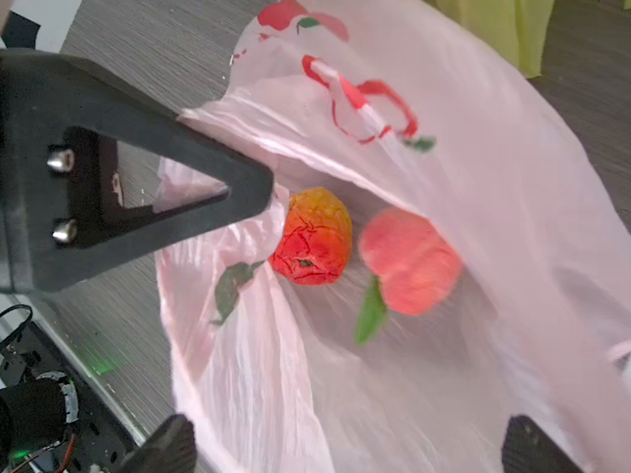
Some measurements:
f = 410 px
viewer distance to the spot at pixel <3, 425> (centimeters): 40.6
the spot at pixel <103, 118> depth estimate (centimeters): 12.9
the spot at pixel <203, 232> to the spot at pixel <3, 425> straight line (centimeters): 37.7
